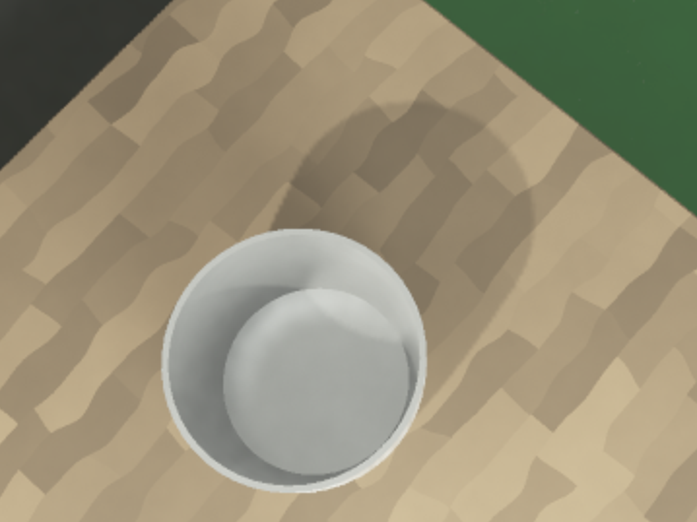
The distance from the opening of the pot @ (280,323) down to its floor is 11 cm.
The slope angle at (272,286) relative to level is 81 degrees.
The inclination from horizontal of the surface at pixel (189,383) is 86 degrees.
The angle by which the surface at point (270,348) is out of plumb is 90 degrees.
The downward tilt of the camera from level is 76 degrees.
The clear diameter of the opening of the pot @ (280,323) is 14 cm.
